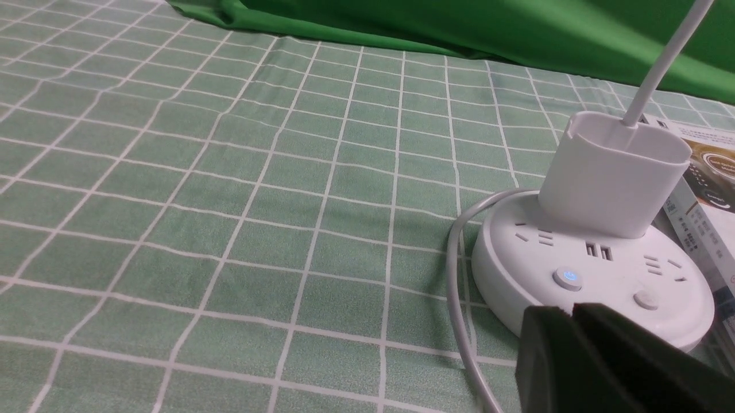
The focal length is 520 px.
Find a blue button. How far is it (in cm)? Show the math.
Location: (568, 276)
Edge pixels: (554, 272), (581, 286)
Size in the image = sqrt((581 - 554)^2 + (286 - 272)^2) = 30 px
Physical size: about 1.6 cm
Distance = focal length * physical size / size in the image = 520 * 1.6 / 30 = 27.7 cm
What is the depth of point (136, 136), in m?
0.40
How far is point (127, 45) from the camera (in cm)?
52.7
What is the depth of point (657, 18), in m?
0.58
